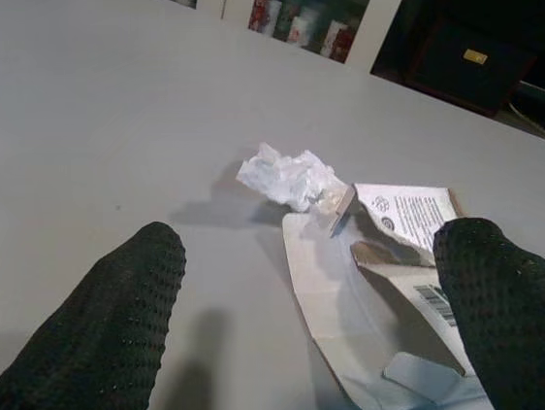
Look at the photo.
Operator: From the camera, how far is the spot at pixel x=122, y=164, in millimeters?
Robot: 211
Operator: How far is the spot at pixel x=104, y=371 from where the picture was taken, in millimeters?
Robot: 60
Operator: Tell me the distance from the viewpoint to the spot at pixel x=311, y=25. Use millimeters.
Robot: 1002
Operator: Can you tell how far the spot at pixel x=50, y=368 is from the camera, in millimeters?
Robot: 56
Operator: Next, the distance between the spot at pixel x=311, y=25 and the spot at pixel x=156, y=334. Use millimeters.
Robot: 1047
